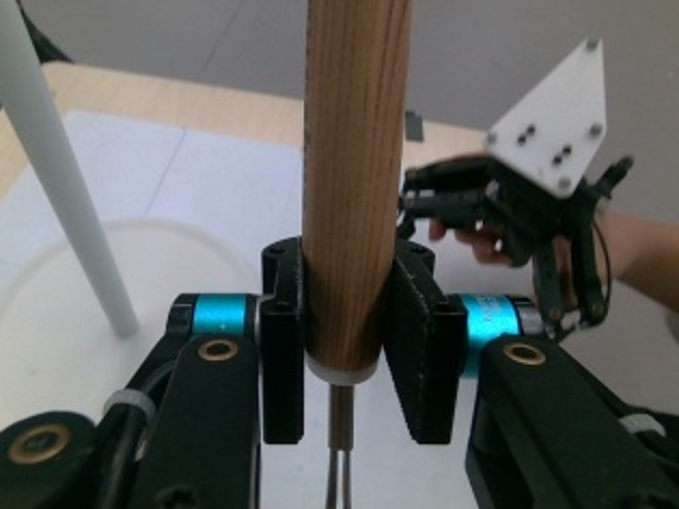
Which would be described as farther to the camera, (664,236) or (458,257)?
(458,257)

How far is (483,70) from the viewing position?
5.812 ft

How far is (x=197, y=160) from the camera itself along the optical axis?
0.456 metres

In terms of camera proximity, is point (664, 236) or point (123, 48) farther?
point (123, 48)

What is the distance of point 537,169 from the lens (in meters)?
0.262

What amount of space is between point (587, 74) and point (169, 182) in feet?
1.122

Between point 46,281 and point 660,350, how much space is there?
3.690 ft

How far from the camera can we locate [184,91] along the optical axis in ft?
1.740

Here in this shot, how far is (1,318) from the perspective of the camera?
0.320 metres

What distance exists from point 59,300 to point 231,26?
1589mm

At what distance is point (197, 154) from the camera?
18.16 inches

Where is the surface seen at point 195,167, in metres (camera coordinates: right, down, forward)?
(-0.143, -0.086, 0.450)

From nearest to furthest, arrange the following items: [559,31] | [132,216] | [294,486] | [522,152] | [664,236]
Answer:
[522,152], [294,486], [664,236], [132,216], [559,31]

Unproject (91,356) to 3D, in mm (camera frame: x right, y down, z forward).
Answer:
(-178, 73, 320)

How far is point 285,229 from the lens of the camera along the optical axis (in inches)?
16.74

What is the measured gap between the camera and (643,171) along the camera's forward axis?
61.37 inches

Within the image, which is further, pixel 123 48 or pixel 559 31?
pixel 559 31

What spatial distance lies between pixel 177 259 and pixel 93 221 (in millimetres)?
133

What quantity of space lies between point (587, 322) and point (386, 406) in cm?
14.8

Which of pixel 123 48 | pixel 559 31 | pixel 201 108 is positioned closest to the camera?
pixel 201 108

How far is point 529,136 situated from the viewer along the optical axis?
26.4cm

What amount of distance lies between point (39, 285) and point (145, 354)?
0.329 feet

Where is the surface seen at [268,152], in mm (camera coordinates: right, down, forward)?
(-74, -105, 478)
